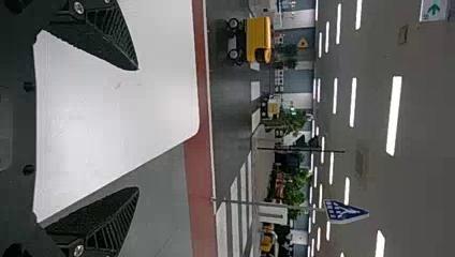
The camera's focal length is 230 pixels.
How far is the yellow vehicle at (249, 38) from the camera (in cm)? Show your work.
Actual size ≈ 70.1 cm
Edges: (249, 20), (251, 61)
Apparent size = √((251 - 249)² + (61 - 20)²) = 41 px
Depth = focal length · actual size / apparent size = 230 · 70.1 / 41 = 393.2 cm
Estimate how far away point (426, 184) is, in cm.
282.0
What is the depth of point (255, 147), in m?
6.968
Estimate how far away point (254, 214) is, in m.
6.895
